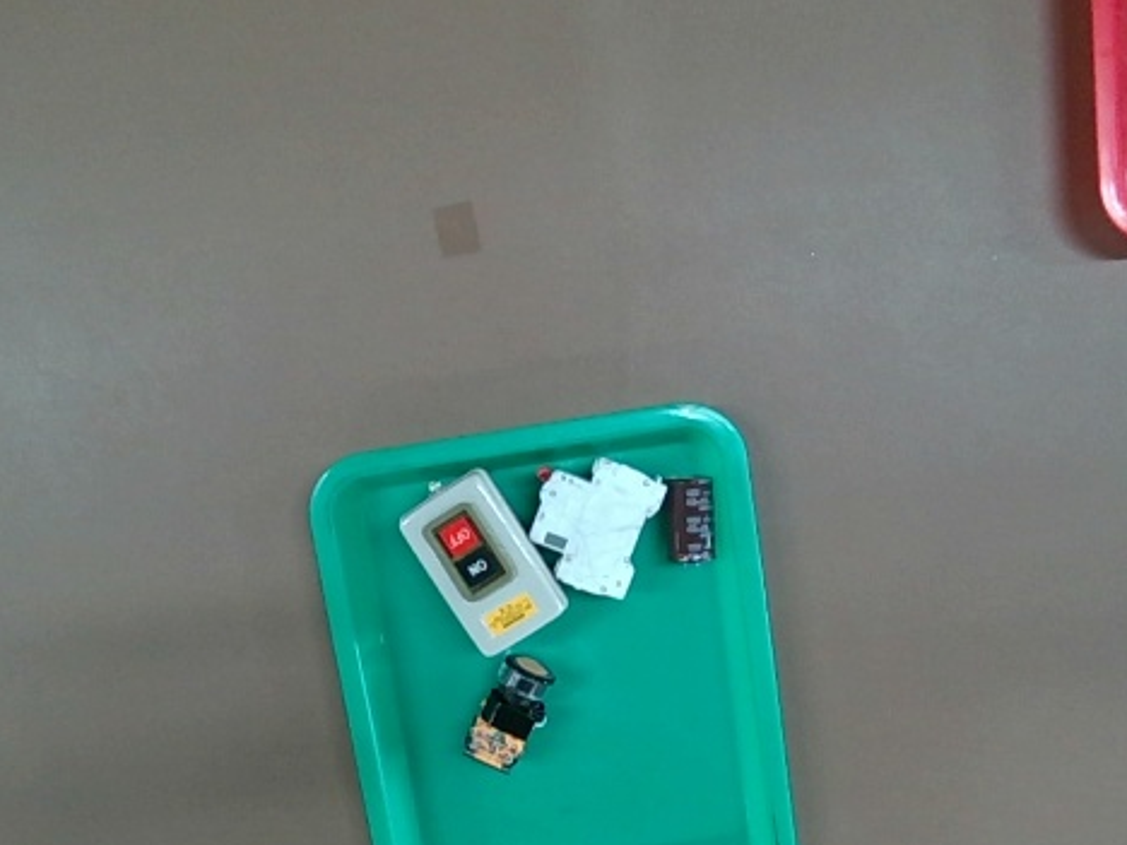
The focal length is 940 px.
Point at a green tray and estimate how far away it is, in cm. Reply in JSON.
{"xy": [641, 822], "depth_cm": 61.2}
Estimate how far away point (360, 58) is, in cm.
54.5
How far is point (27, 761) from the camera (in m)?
0.61
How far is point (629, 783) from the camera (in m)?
0.61
